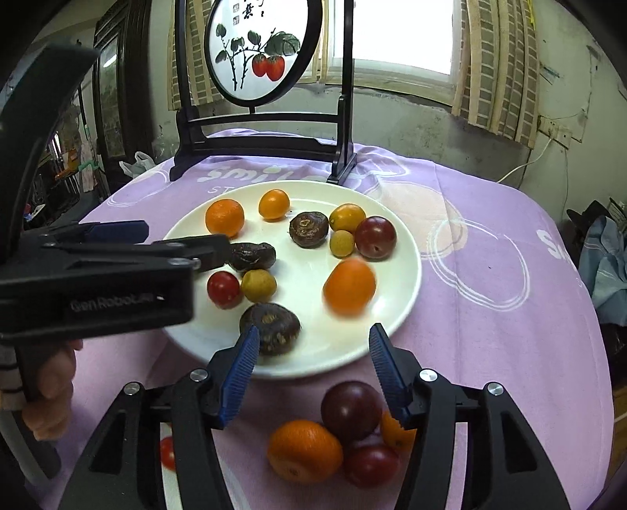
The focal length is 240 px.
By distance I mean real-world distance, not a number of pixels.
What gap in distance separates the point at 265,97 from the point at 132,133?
1.33 m

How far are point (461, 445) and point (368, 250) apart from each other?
190 millimetres

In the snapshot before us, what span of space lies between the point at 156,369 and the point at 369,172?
16.27 inches

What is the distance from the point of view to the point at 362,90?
0.75m

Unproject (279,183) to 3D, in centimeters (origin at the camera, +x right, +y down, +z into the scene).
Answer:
(-4.7, -11.1, 30.5)

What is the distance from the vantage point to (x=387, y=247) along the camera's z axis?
0.22 meters

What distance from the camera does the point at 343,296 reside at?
0.17m

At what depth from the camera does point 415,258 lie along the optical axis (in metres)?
0.20

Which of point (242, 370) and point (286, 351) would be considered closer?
point (242, 370)

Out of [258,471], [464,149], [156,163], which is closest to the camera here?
[258,471]

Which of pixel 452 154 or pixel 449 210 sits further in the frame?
pixel 452 154

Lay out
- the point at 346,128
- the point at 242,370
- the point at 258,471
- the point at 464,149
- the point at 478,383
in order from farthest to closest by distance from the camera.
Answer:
1. the point at 464,149
2. the point at 346,128
3. the point at 478,383
4. the point at 258,471
5. the point at 242,370

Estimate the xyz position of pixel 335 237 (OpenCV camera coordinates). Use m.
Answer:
(0.020, -0.030, 0.236)

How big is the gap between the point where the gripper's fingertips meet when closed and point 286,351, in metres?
0.05

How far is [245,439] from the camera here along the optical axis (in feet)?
0.41

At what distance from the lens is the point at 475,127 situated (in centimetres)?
66.8

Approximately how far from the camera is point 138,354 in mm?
162

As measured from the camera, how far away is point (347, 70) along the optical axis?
26.2cm

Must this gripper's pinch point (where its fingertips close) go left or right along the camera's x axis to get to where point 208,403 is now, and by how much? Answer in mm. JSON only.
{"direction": "left", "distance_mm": 36}

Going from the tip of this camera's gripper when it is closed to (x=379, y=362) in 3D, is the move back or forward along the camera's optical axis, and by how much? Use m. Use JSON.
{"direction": "back", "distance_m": 0.030}

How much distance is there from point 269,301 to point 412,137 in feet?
3.05

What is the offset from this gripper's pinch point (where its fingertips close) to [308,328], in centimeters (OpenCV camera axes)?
(-0.6, 1.1, 5.6)

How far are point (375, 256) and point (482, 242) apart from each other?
15.9 centimetres

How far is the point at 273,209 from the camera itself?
0.27m

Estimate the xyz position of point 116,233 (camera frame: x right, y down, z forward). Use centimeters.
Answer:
(-14.4, -2.5, 13.0)

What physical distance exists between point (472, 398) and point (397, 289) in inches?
5.23

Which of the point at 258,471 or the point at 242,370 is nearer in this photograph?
the point at 242,370
